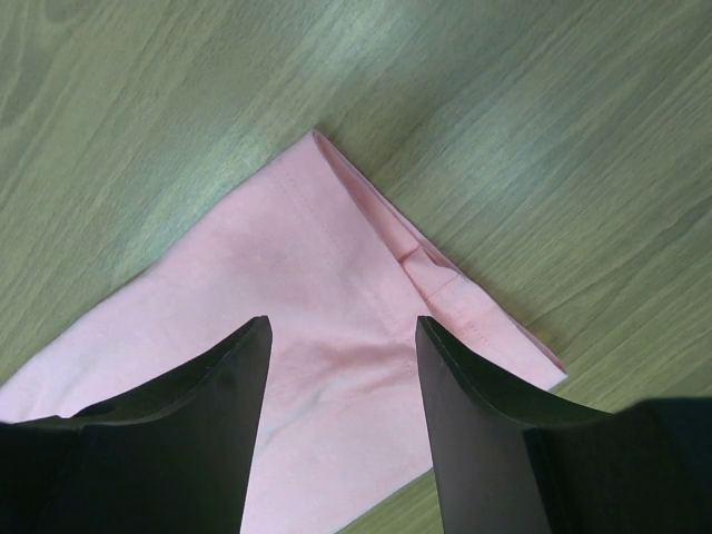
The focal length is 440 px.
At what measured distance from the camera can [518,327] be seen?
241 mm

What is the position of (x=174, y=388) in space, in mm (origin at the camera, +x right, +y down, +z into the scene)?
(-37, 24, 87)

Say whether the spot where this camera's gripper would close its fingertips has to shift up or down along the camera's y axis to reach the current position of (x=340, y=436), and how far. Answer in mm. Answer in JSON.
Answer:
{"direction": "down", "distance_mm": 89}

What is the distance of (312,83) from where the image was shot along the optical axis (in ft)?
0.659

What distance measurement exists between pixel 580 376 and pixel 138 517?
257 mm

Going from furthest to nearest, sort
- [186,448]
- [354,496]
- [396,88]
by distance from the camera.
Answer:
[354,496] → [396,88] → [186,448]

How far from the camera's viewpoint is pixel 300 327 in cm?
25.1

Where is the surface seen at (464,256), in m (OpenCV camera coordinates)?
(0.056, -0.007, 0.232)

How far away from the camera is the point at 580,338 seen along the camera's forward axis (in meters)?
0.250

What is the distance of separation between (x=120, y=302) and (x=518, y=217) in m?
0.224

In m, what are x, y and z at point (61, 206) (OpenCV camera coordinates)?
(-0.156, -0.033, 0.227)

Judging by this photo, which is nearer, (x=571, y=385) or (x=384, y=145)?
(x=384, y=145)

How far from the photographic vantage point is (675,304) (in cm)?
24.0

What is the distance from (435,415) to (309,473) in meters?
0.216

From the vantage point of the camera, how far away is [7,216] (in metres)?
0.230

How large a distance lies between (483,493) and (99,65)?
232 mm

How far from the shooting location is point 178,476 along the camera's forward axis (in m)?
0.075

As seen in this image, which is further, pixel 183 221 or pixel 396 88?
pixel 183 221

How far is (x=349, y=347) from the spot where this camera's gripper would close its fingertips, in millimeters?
110

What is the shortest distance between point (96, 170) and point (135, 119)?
3.5 cm

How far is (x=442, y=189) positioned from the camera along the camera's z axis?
0.218 meters

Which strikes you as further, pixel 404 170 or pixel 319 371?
pixel 319 371

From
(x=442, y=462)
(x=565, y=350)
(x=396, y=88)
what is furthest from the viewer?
(x=565, y=350)

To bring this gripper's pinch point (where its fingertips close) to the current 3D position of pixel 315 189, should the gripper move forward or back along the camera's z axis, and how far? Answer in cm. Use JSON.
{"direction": "forward", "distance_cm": 6.4}

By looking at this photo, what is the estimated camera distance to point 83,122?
0.689 ft

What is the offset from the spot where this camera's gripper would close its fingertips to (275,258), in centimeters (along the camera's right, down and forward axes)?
(-3.8, -2.5, 8.4)

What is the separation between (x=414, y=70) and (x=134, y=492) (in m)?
0.191
